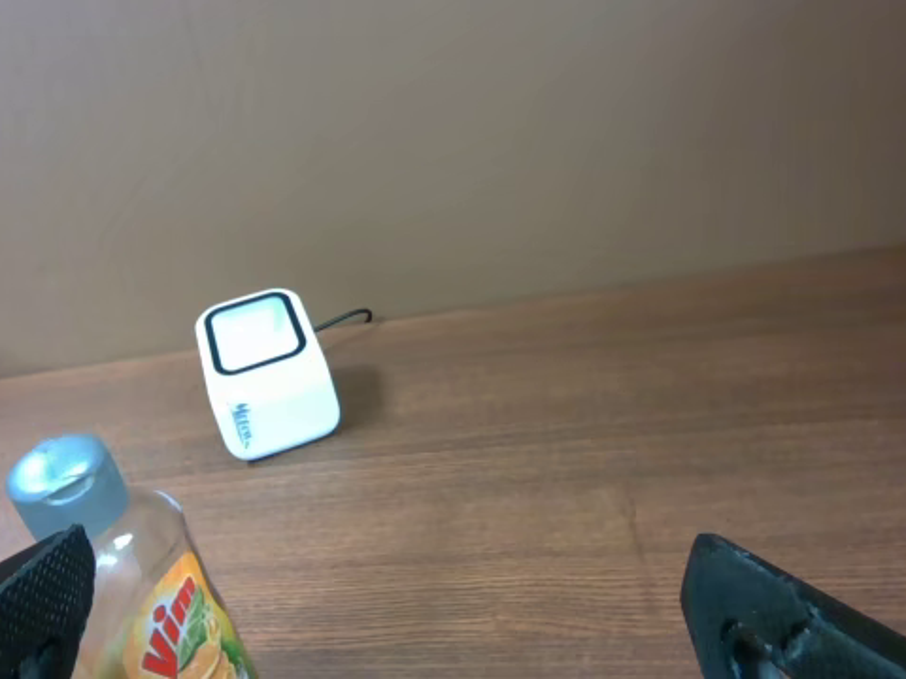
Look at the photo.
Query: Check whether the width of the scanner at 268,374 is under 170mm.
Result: yep
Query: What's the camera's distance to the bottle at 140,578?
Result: The bottle at 140,578 appears at a camera distance of 204mm.
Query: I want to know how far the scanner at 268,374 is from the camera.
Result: Seen from the camera, the scanner at 268,374 lies at a depth of 452mm.
